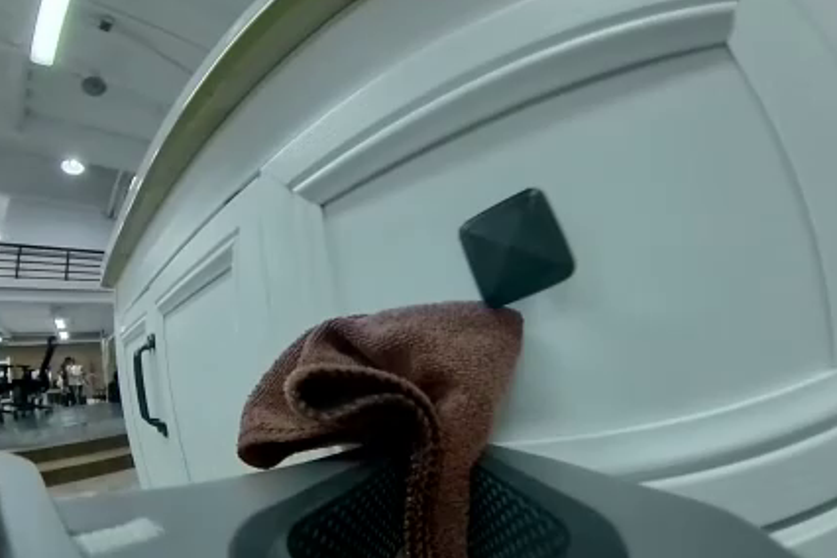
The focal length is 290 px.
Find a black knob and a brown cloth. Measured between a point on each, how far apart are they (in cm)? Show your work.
Black knob: at (515, 248), depth ≈ 8.8 cm
Brown cloth: at (395, 395), depth ≈ 8.3 cm
Difference in the image plane ≈ 5.6 cm
Depth difference = 8.8 − 8.3 = 0.5 cm
Distance = √(difference in the image plane² + depth difference²) = √(5.6² + 0.5²) = 5.6 cm
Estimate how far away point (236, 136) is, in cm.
19.5
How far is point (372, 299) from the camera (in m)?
0.133
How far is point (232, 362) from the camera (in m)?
0.190
